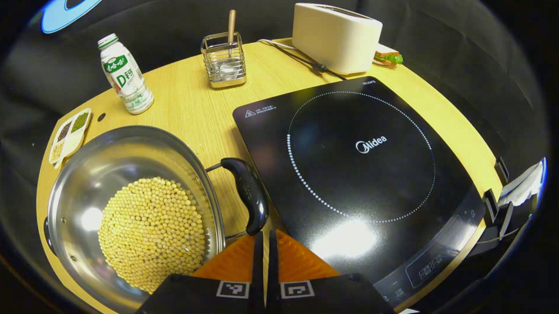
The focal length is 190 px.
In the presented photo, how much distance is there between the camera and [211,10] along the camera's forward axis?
0.357m

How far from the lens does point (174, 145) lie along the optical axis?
0.572ft

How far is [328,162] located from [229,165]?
101 mm

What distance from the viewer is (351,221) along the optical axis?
6.15 inches

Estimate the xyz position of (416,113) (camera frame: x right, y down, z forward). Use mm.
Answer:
(220, -74, 233)

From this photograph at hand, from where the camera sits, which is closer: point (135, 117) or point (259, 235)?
point (259, 235)

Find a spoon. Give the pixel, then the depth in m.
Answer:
(231, 26), 0.296 m

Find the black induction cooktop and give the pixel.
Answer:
(360,161)

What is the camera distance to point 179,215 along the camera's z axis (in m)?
0.183

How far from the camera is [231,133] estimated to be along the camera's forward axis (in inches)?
10.56

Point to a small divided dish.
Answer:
(69,133)

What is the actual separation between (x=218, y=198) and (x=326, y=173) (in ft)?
0.423

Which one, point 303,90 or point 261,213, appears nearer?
point 261,213

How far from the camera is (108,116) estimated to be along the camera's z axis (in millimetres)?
294

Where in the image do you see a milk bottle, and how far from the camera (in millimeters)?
(123, 75), 215 millimeters

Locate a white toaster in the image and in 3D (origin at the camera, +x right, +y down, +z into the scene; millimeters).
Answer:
(336, 37), at (117, -259, 281)

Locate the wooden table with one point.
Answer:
(184, 97)

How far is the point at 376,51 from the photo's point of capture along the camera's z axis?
0.381 metres

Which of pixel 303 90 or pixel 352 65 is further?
pixel 352 65

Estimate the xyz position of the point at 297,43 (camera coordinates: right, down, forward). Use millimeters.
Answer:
(54, -339, 413)

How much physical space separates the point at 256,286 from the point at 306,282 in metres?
0.023

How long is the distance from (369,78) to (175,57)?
0.547 meters

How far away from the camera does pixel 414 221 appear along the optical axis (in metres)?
0.151
